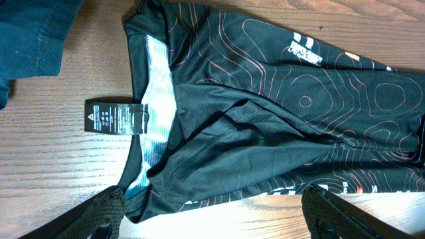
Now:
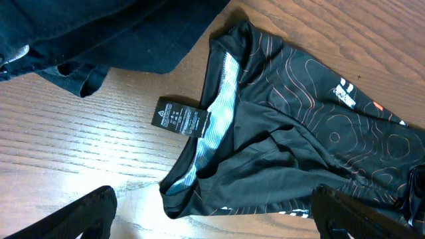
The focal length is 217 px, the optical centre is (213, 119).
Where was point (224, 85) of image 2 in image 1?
[153, 71]
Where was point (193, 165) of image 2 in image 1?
[144, 164]
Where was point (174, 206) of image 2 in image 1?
[134, 210]
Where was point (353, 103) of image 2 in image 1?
[319, 59]
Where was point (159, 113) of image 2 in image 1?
[89, 117]
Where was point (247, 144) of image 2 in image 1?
[199, 130]
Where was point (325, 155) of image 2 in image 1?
[298, 124]
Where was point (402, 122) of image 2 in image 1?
[388, 68]
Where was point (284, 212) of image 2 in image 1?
[266, 193]
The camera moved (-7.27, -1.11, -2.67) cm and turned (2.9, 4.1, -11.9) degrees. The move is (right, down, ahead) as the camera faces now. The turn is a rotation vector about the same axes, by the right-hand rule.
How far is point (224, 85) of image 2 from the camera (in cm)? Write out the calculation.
Same point in image 1: (153, 71)
Lens distortion: small
With the camera's turn undone = (153, 71) rotated by (-2.9, -4.1, 11.9) degrees = (147, 68)
Disparity in x = 147 − 224 = -77 px
Pixels from centre = 147 − 213 = -66 px
Depth = (focal length × move right − pixels from centre × move ahead) / disparity = (217 × (-7.27) − (-66) × (-2.67)) / (-77) = (-1577.59 − 176.22) / (-77) = -1753.81 / (-77) = 22.8 cm
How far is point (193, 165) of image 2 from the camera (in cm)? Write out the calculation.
Same point in image 1: (144, 164)
Lens distortion: small
With the camera's turn undone = (144, 164) rotated by (-2.9, -4.1, 11.9) degrees = (116, 159)
Disparity in x = 116 − 193 = -77 px
Pixels from centre = 116 − 213 = -97 px
Depth = (focal length × move right − pixels from centre × move ahead) / disparity = (217 × (-7.27) − (-97) × (-2.67)) / (-77) = (-1577.59 − 258.99) / (-77) = -1836.58 / (-77) = 23.9 cm
